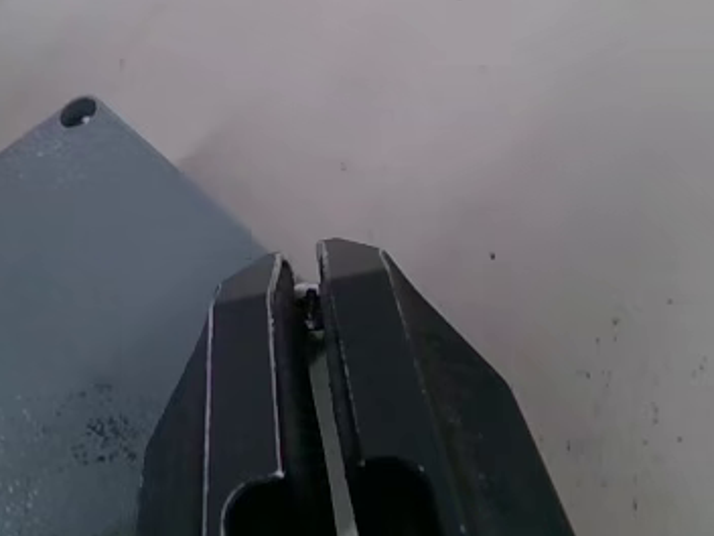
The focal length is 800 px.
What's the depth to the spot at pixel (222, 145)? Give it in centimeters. Approximately 19.4 cm.
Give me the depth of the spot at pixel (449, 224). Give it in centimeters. The camera is 17.6 cm from the spot at pixel (449, 224).
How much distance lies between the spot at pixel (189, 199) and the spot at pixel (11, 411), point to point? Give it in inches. Best guess: 1.6 in.
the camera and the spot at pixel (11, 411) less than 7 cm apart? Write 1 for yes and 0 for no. 0
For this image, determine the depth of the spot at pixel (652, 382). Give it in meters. I'd say 0.154 m.
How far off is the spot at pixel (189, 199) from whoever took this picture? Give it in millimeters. Roughly 123 mm.
